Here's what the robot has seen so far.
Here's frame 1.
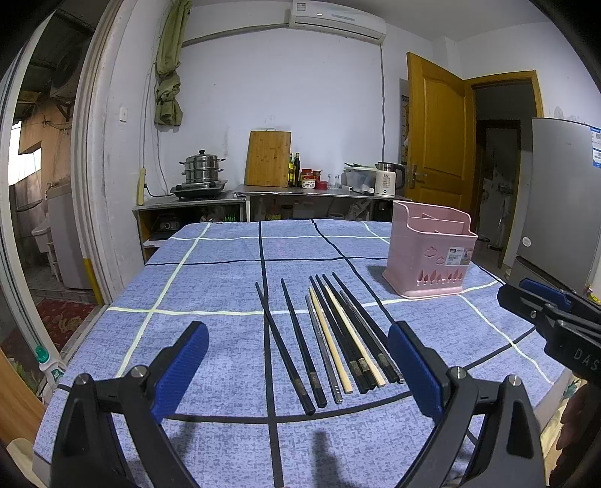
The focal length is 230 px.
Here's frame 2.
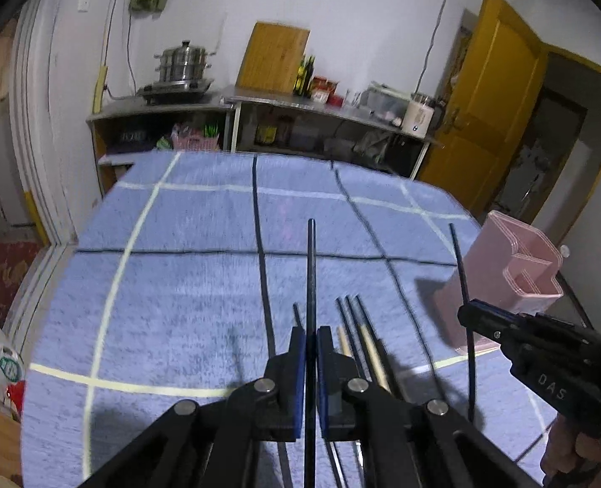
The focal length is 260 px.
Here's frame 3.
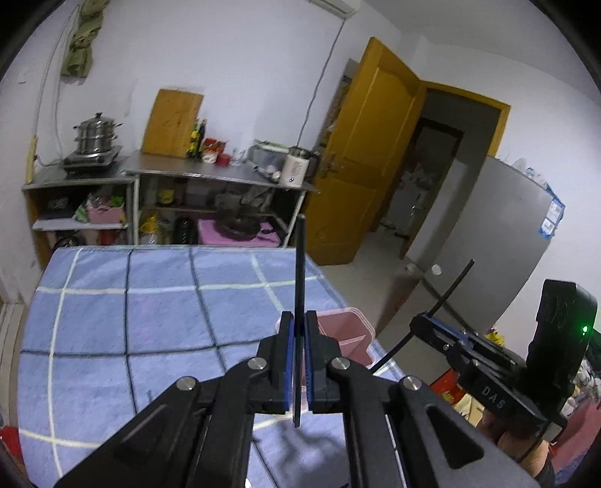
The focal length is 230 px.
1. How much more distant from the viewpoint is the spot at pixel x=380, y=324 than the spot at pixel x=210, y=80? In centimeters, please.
61.1 cm.
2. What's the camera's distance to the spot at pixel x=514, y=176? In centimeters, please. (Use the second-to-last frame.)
256.3 cm.
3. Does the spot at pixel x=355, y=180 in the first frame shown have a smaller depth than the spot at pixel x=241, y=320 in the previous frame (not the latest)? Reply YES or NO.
NO.
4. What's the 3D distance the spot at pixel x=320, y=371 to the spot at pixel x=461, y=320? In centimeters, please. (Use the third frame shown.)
119.5 cm.
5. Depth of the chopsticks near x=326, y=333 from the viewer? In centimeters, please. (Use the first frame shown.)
25.8 cm.
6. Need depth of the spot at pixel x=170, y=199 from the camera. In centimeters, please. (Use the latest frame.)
130.5 cm.
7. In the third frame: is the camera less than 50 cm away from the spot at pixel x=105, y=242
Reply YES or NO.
NO.
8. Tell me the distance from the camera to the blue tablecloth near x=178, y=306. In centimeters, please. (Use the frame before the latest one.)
22.0 cm.
